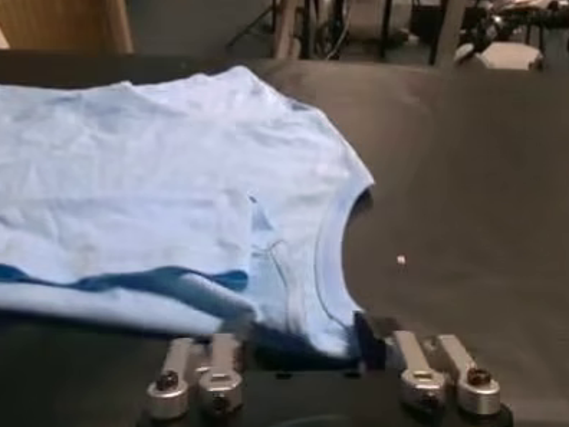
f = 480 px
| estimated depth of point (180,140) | 41.2 cm. |
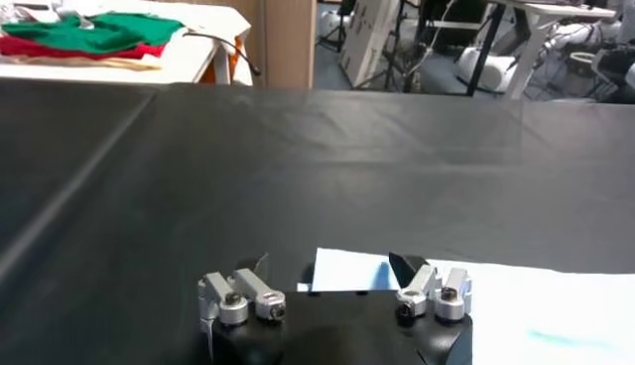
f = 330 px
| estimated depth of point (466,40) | 341.8 cm. |
